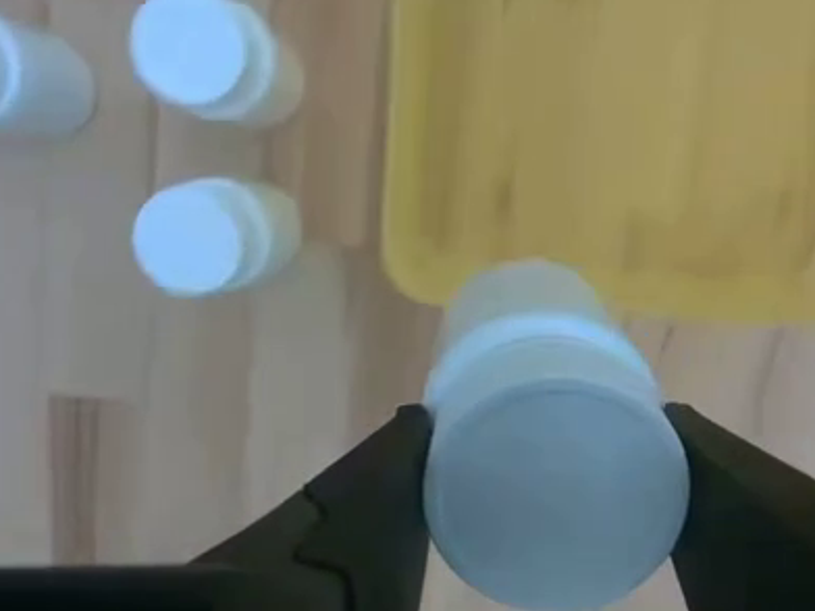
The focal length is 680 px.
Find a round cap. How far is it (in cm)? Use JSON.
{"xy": [190, 32], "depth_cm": 20.3}
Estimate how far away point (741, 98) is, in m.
0.277
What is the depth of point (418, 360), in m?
0.295
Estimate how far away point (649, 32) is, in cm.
27.2
